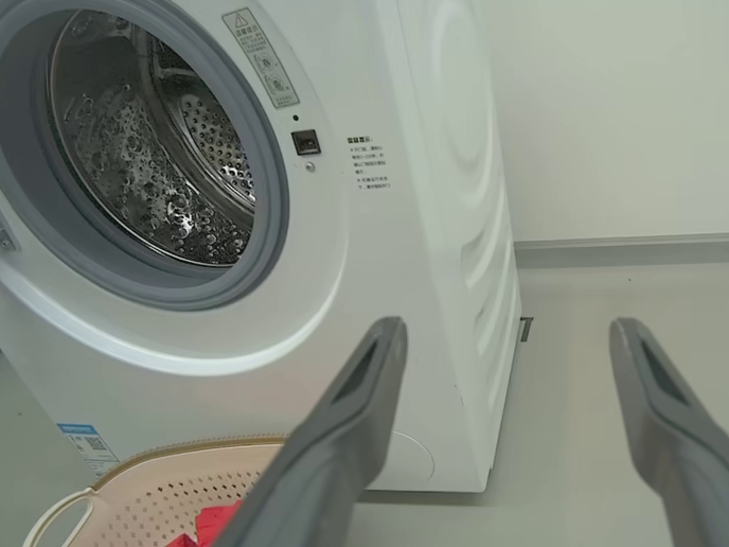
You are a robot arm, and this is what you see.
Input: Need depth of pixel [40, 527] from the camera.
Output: 57.7 centimeters
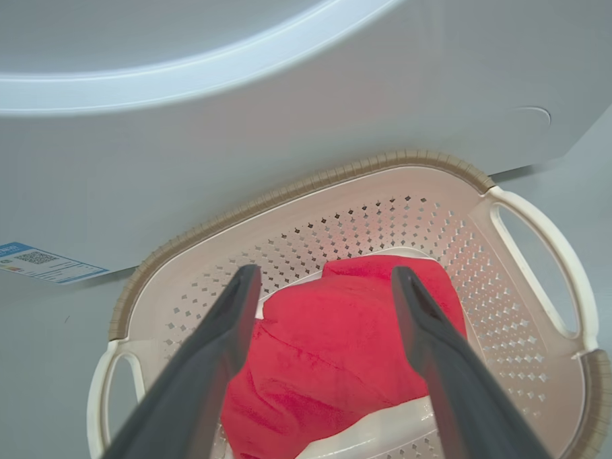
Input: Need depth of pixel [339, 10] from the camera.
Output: 16.2 centimeters
